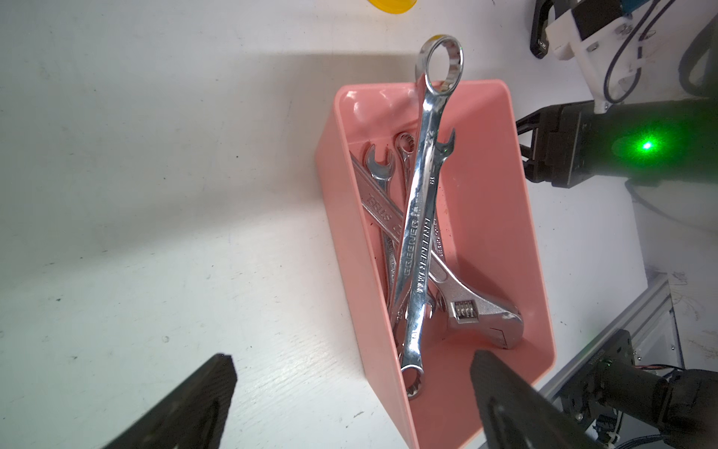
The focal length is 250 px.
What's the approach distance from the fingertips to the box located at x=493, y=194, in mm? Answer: 161 mm
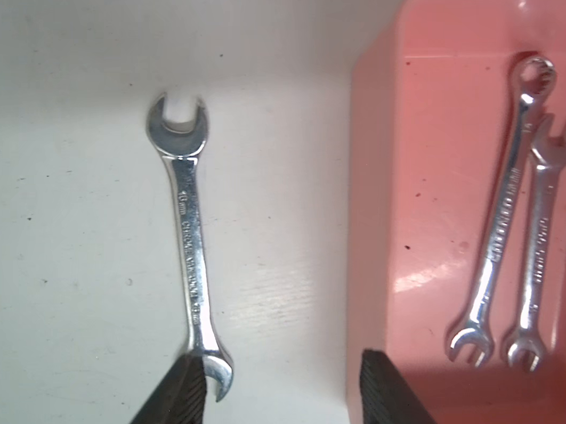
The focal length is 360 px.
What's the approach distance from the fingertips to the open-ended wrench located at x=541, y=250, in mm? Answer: 110 mm
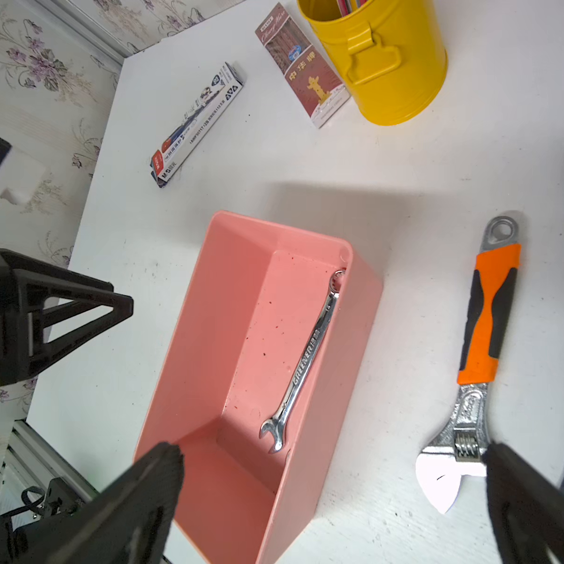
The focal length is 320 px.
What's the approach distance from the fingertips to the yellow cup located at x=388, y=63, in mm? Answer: 226 mm
